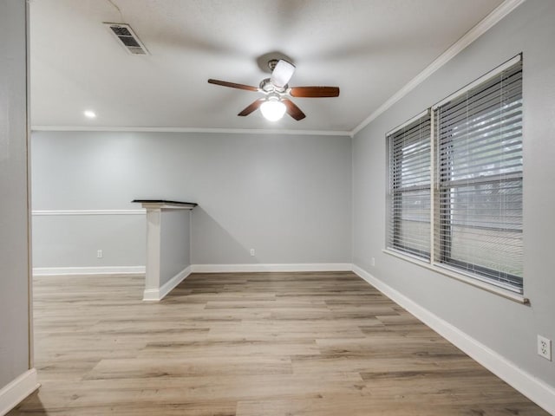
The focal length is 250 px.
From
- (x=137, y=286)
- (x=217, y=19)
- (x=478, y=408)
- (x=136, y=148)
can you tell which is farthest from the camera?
(x=136, y=148)

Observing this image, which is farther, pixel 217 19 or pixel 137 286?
pixel 137 286

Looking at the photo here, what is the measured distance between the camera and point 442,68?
2.25 meters

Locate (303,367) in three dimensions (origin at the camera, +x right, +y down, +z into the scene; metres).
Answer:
(0.18, 1.09, 1.73)

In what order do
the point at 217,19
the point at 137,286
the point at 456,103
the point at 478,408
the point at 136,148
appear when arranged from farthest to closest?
1. the point at 136,148
2. the point at 137,286
3. the point at 456,103
4. the point at 217,19
5. the point at 478,408

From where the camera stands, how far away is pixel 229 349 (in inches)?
76.7

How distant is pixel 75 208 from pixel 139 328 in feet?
9.91

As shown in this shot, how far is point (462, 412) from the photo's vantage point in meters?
1.36

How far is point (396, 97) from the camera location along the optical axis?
2.98 metres

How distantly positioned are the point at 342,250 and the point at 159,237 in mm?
2932

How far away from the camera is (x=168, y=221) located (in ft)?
10.7

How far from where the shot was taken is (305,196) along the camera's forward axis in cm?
441

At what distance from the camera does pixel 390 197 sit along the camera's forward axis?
3238 millimetres

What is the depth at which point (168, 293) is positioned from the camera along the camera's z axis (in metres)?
3.24

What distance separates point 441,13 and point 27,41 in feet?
8.53

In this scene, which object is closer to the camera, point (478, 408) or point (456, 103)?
point (478, 408)

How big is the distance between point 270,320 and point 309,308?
499 millimetres

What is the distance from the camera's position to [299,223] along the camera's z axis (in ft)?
14.4

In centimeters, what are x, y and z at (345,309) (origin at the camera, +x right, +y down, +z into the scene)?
(73, 109, 273)

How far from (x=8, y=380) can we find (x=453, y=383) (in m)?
2.54

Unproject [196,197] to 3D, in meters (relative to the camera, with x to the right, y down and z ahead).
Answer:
(-1.37, -0.18, 4.32)

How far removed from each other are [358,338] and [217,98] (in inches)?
116

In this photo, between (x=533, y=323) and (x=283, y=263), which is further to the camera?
(x=283, y=263)
